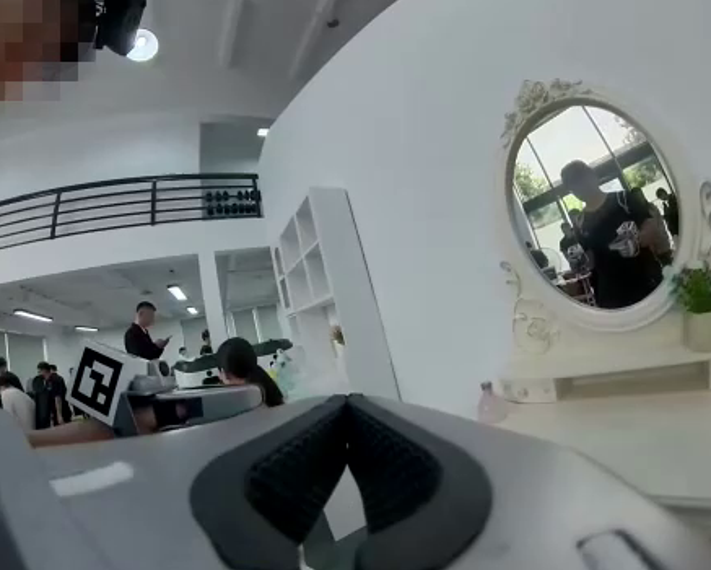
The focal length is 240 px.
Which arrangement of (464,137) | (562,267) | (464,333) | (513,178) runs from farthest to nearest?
(464,333)
(464,137)
(513,178)
(562,267)

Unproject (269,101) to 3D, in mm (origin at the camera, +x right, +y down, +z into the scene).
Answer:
(-1588, -3380, 3726)

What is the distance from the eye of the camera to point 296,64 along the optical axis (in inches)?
140.76

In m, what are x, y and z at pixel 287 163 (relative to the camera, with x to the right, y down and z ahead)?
(-0.677, -1.201, 2.223)

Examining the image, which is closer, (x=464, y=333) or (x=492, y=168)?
(x=492, y=168)

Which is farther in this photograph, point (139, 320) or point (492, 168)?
point (139, 320)

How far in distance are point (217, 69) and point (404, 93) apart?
15.906 ft

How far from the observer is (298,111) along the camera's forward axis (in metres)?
1.854

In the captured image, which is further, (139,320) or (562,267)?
(139,320)

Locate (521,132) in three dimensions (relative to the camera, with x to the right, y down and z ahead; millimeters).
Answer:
(495, -442, 574)

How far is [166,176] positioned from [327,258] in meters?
3.224

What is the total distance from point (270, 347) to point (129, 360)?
7.333 feet

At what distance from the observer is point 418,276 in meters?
1.078

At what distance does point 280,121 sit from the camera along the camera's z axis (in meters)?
2.248

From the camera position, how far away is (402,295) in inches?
46.65

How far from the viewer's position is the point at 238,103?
3.473 m

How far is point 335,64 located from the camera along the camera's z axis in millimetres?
1296

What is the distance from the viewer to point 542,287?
61.3 cm

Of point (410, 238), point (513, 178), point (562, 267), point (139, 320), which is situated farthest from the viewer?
point (139, 320)

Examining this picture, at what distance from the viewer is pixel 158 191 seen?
2.648 meters

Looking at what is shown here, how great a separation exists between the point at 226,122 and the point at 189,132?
0.672m

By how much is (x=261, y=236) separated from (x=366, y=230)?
224.5cm

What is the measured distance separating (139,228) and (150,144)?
1752 mm
